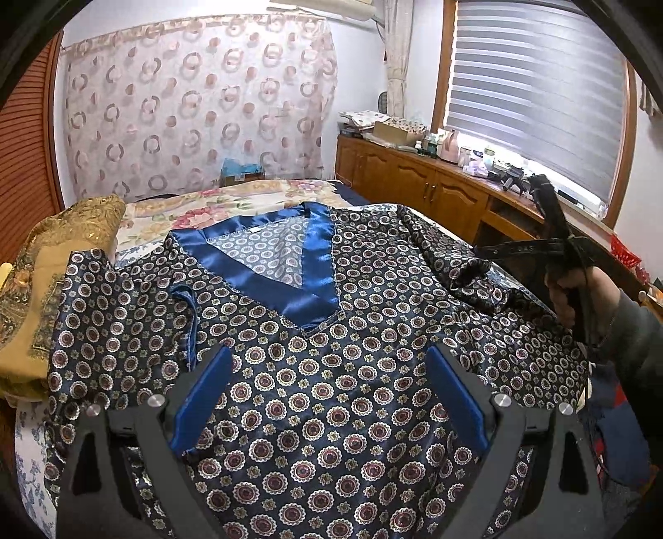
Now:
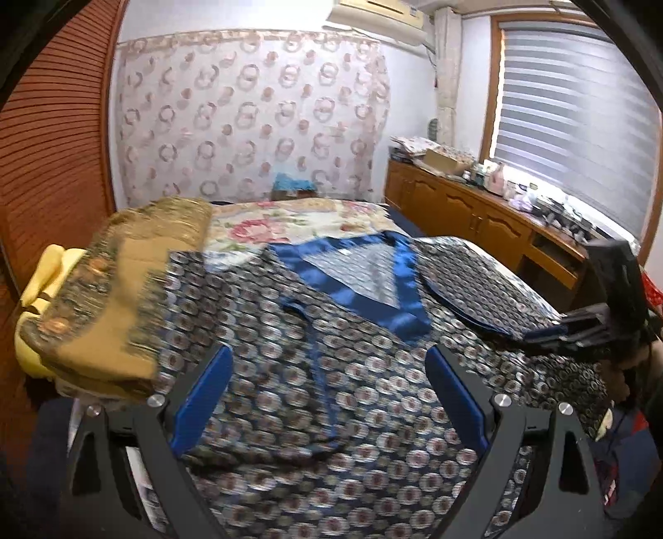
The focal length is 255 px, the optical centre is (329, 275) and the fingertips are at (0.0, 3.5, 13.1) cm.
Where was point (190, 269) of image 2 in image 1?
[86, 268]
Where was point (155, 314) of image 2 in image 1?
[51, 317]
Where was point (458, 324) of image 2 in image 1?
[376, 299]
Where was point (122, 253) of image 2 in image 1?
[38, 261]
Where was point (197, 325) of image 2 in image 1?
[86, 323]
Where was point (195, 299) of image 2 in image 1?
[86, 297]
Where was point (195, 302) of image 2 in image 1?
[85, 299]
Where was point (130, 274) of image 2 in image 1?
[41, 281]
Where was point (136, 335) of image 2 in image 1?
[37, 338]
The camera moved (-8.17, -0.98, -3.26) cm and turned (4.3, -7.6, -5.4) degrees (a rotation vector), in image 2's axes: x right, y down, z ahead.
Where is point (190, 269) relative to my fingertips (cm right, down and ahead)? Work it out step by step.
In image 1: (86, 268)
Lens distortion: too large to triangulate
Depth ≈ 24.0 cm
Right of the camera ≈ -14.6 cm
Down from the camera ≈ -0.6 cm
Offset = (right, down, depth) - fingertips = (-14.6, -0.6, 24.0) - (0.0, 3.5, 13.1) = (-14.6, -4.1, 10.9) cm
Would closing now pinch that exact spot? no
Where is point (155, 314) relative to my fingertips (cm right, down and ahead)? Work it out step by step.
In image 1: (51, 317)
Lens distortion: too large to triangulate
Depth ≈ 18.2 cm
Right of the camera ≈ -15.1 cm
Down from the camera ≈ 3.5 cm
Offset = (right, down, depth) - fingertips = (-15.1, 3.5, 18.2) - (0.0, 3.5, 13.1) = (-15.1, 0.0, 5.1) cm
Would closing now pinch that exact spot? no
